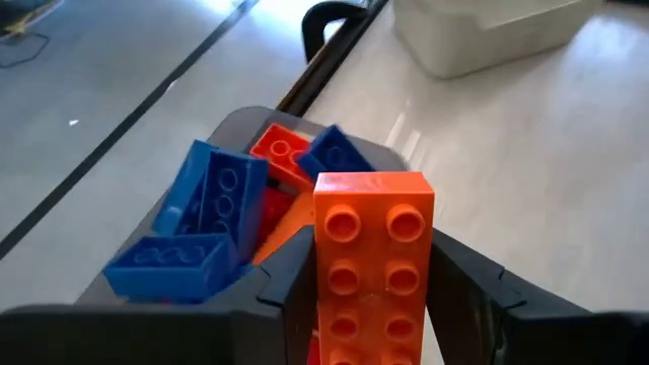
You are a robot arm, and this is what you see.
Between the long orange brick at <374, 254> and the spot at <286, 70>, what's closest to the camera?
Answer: The long orange brick at <374, 254>
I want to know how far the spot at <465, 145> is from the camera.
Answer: About 30.4 cm
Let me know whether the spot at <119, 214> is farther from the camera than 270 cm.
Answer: No
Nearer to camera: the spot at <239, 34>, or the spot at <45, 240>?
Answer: The spot at <45, 240>
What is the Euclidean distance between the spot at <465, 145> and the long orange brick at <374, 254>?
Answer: About 25.0 cm
